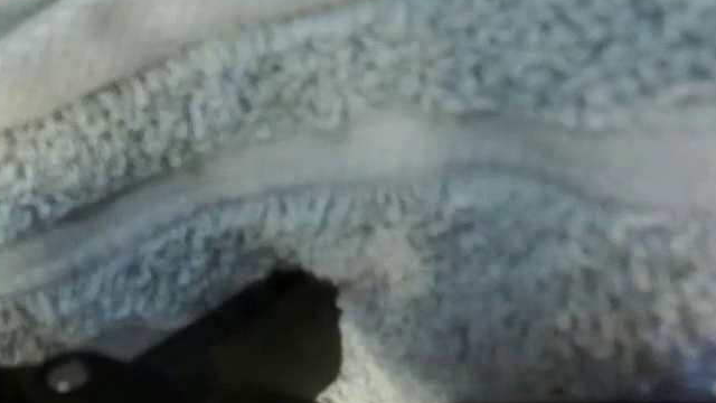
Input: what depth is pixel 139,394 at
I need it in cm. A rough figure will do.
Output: 9
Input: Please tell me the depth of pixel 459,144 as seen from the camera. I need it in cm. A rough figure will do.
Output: 11
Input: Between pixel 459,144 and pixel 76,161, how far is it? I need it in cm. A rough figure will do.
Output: 5
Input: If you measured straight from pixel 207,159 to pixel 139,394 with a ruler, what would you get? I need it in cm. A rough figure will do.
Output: 4
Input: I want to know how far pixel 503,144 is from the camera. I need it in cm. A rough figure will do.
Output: 11
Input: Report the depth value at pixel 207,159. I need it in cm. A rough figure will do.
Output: 12
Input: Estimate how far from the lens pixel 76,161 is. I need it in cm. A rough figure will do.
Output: 12
